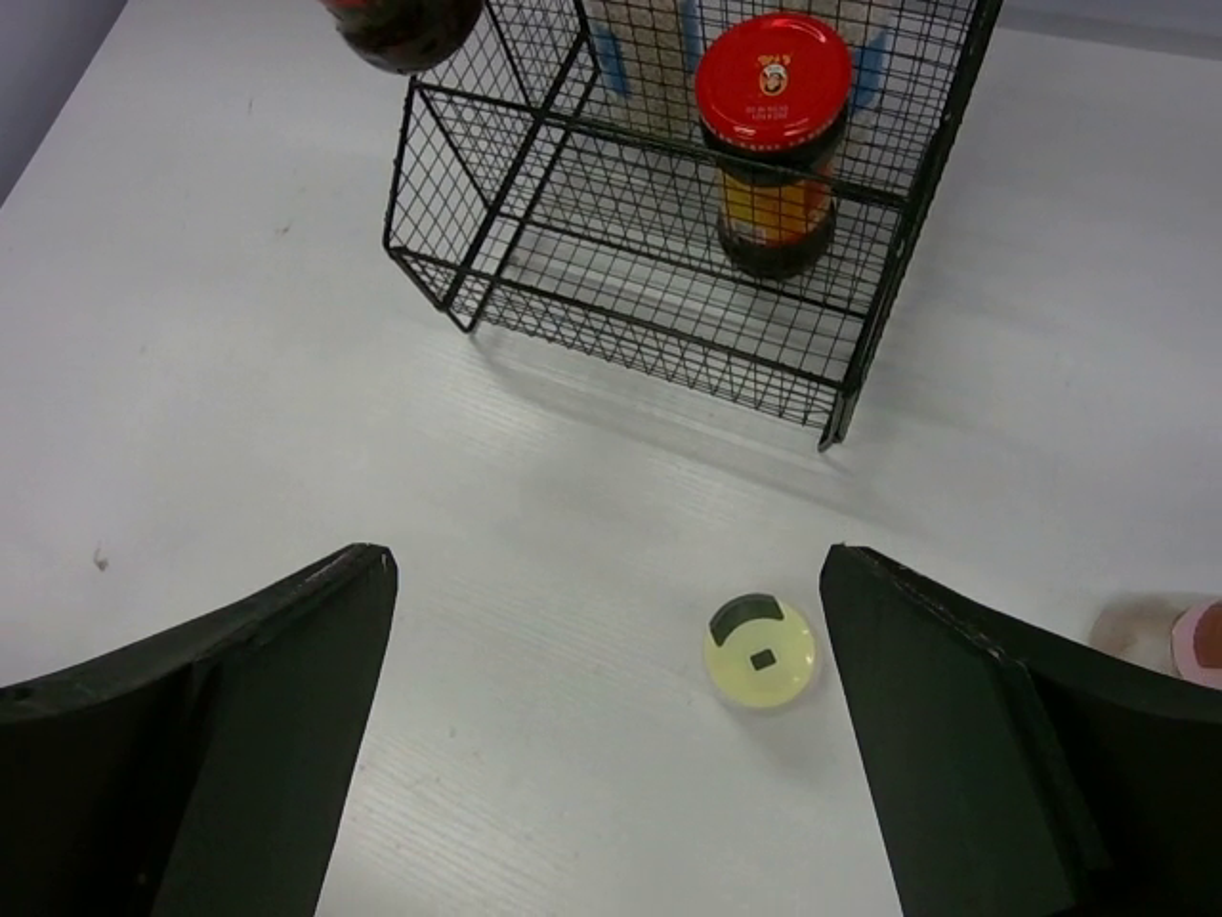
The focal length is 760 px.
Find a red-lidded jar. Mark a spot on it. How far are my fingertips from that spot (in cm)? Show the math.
Where the fingertips would meet: at (604, 561), depth ≈ 14.9 cm
Red-lidded jar: at (774, 81), depth ≈ 31.5 cm
Ahead = object depth - fingertip depth = 31.5 - 14.9 = 16.6 cm
Right of the fingertips ≈ 7.2 cm
Down from the fingertips ≈ -17.9 cm
Total distance = √(ahead² + right² + down²) = √(16.6² + 7.2² + (-17.9)²) = 25.5 cm
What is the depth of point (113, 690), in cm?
7.4
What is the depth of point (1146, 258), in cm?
43.1
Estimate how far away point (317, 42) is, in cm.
62.1
